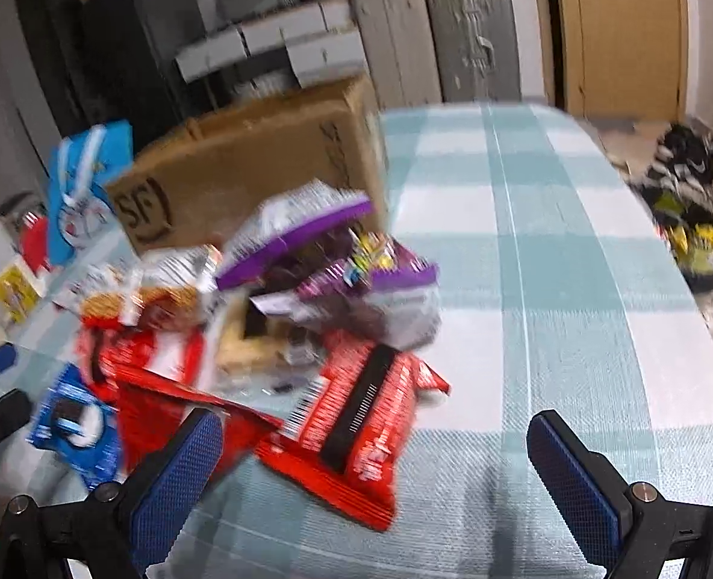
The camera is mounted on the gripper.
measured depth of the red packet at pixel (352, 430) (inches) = 5.1
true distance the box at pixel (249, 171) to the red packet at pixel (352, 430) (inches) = 5.9
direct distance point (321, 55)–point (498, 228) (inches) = 61.9
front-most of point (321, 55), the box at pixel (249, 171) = box at pixel (249, 171)
